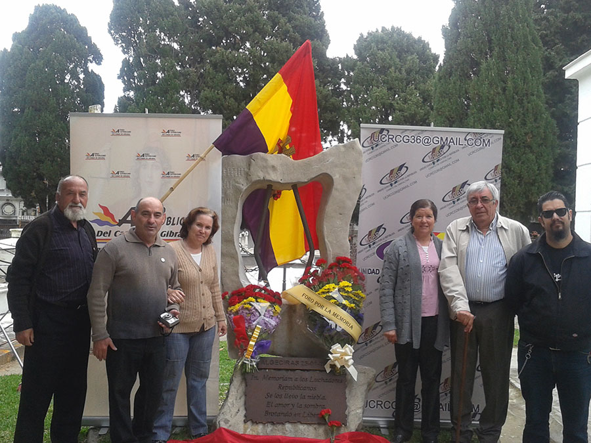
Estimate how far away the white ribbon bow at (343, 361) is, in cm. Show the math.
Edges: (332, 345), (356, 381)
Physical size ≈ 29.4 cm
Apparent size = √((356 - 332)² + (381 - 345)²) = 43 px
Focal length ≈ 500 px
Distance = focal length × physical size / apparent size = 500 × 29.4 / 43 = 341.9 cm
